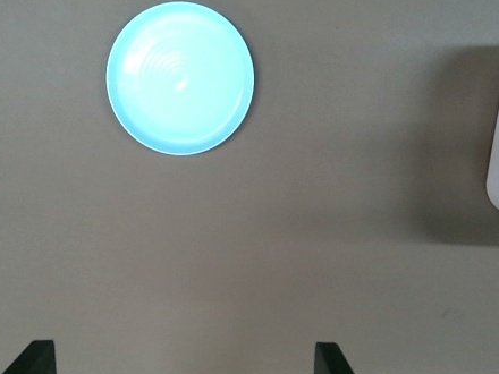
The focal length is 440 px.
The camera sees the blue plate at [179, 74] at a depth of 55.2 centimeters.
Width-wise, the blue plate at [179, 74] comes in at 18.3 centimeters.
